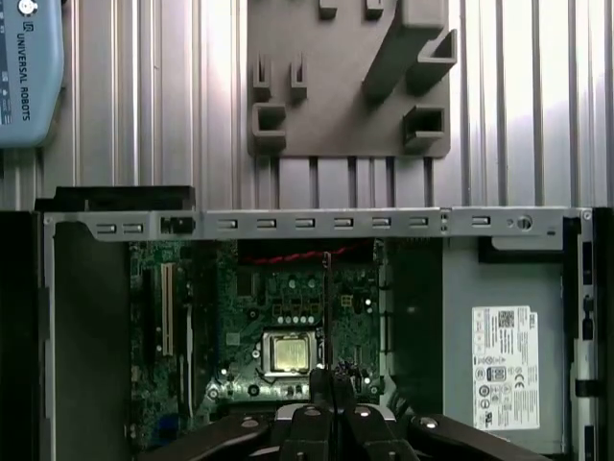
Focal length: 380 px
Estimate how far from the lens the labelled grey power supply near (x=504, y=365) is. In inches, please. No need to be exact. 9 in
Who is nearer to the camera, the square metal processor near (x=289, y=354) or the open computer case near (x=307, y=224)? the open computer case
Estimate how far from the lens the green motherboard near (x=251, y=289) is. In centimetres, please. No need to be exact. 37 cm
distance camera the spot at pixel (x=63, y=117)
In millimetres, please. 381 mm
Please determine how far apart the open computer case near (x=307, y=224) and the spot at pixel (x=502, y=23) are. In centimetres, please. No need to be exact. 35 cm
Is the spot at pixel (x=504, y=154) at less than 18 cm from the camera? no
